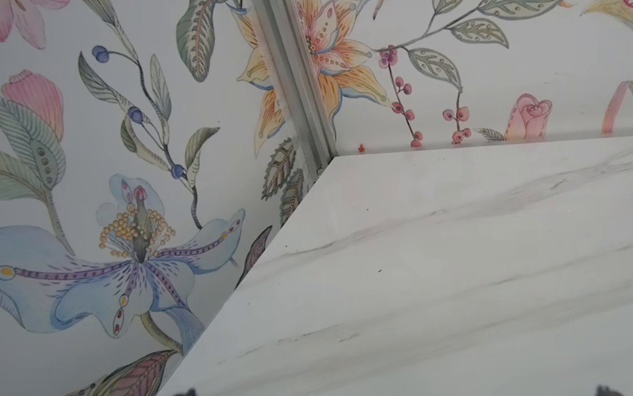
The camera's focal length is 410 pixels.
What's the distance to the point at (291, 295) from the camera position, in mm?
It's roughly 343 millimeters from the lens.
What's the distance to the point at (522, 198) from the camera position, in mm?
Approximately 342 millimeters.
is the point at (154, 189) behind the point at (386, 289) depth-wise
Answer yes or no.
Yes
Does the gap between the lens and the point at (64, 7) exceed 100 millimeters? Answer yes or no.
Yes
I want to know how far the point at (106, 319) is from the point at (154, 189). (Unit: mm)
About 102 millimeters apart.
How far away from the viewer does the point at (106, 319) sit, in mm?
Estimated at 350 millimeters.
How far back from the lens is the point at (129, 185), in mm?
That's 366 millimeters.
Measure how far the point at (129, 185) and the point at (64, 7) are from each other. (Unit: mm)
Close to 126 millimeters.
